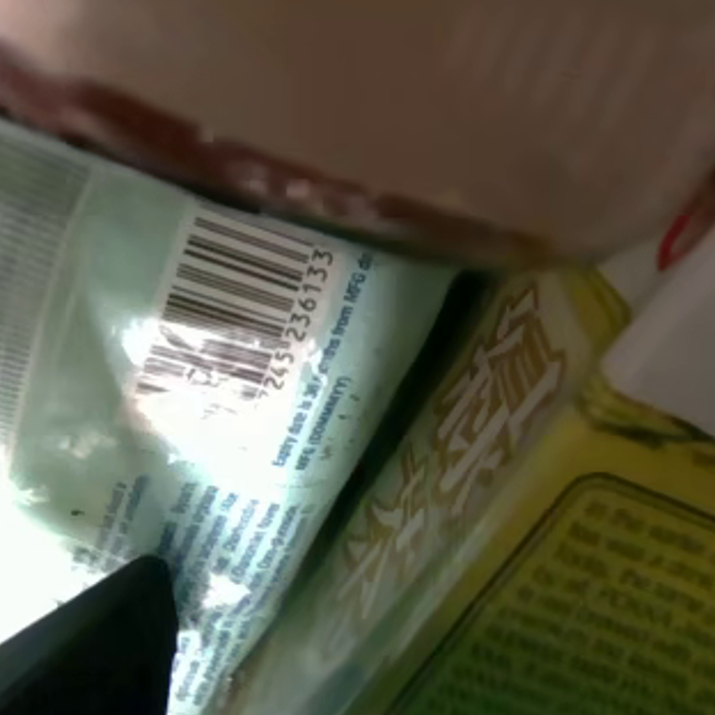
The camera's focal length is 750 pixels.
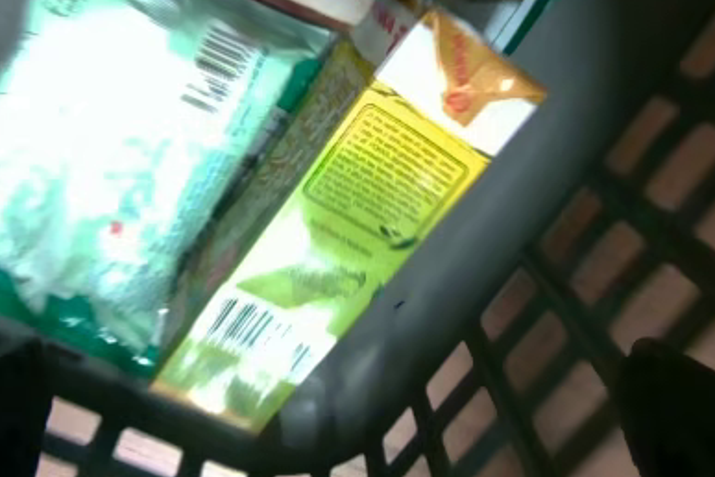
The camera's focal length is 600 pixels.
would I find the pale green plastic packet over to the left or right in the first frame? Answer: Left
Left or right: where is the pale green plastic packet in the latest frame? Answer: Left
